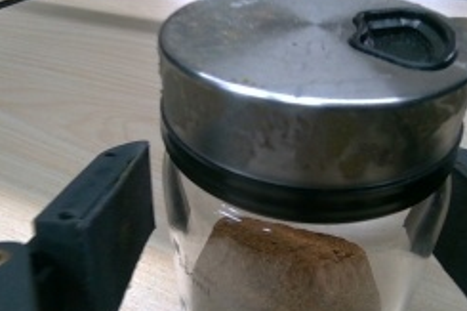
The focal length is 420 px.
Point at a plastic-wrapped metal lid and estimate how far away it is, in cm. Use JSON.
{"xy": [319, 75], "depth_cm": 5.1}
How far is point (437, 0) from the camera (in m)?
0.435
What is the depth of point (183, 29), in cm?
6.1
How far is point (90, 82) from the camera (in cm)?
28.2
